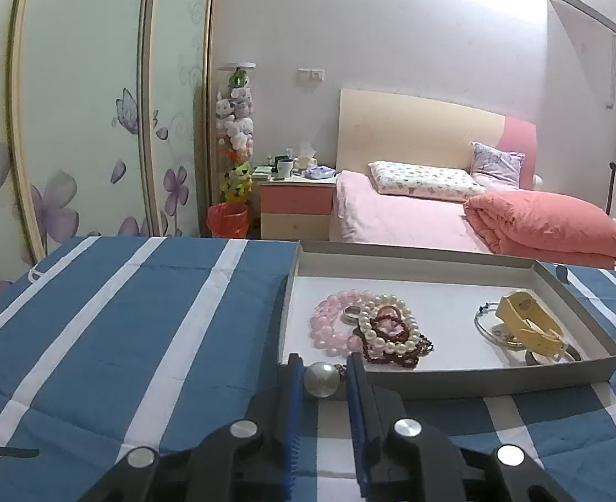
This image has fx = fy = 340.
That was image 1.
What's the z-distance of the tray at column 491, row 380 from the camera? 210 mm
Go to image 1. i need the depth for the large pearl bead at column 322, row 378 114 mm
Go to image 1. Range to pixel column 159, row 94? 1394 mm
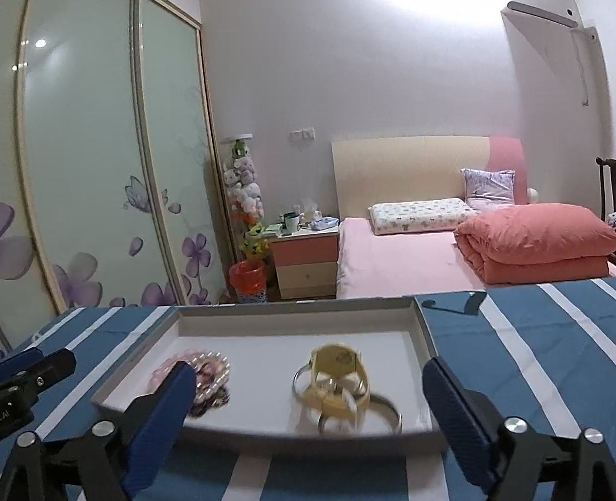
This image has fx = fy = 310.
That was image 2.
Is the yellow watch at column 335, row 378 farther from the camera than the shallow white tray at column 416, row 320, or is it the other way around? the shallow white tray
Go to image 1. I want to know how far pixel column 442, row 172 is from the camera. 1983 mm
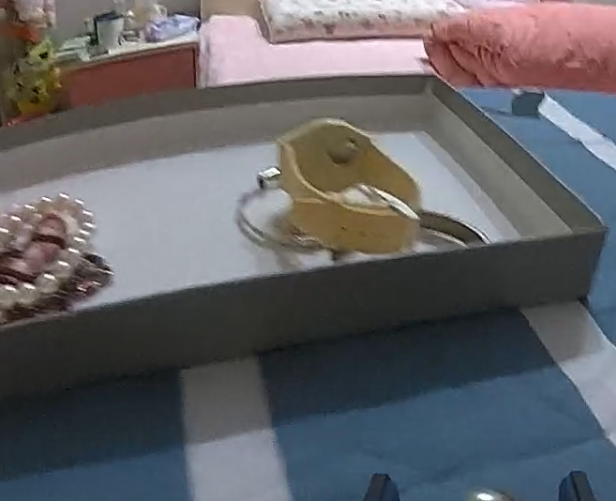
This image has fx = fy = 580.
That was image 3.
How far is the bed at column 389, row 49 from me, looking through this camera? 1638 mm
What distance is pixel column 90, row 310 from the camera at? 173 mm
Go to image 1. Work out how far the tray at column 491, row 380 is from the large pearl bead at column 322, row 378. 169 mm
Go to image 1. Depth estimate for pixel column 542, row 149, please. 2081 mm
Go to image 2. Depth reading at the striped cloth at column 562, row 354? 240 mm
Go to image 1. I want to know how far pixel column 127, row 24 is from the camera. 1007 mm
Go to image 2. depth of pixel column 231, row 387 290 mm
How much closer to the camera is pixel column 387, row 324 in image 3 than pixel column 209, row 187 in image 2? 1965 mm
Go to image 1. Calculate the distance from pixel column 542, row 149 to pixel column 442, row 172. 1000 mm
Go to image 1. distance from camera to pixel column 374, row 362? 259 mm
